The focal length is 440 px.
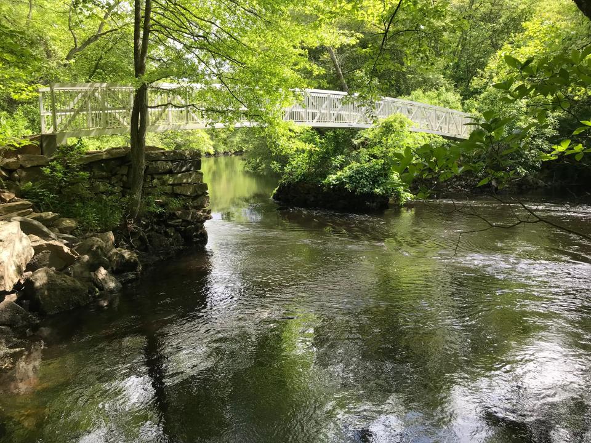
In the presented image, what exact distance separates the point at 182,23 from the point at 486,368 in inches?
342

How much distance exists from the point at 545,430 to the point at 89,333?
5.44m

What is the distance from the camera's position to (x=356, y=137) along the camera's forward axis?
18781mm

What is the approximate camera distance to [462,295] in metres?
7.24

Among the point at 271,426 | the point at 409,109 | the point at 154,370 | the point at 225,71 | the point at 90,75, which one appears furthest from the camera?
the point at 409,109

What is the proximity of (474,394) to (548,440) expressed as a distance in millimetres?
757

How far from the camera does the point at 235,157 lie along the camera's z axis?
46438mm

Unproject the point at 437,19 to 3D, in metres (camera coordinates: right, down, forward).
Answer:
(1.53, -2.18, 4.71)

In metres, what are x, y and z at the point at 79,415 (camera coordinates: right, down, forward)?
(-2.05, 1.84, 4.14)

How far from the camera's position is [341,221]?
45.3 ft

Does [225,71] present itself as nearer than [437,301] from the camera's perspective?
No

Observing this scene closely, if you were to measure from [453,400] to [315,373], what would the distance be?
144cm

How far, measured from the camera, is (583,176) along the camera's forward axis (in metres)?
20.5

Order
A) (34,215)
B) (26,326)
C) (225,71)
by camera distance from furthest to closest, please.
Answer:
(225,71)
(34,215)
(26,326)

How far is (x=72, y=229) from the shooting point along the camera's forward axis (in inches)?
310

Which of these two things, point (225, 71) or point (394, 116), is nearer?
point (225, 71)

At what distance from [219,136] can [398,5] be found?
7.16 m

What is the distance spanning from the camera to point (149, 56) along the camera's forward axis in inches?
388

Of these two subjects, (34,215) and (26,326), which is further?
(34,215)

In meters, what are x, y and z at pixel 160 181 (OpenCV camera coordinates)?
(-3.22, -0.96, 10.41)

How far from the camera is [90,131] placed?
938 cm

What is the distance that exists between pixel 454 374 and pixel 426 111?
18118 millimetres

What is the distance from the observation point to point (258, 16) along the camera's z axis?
9.75 metres
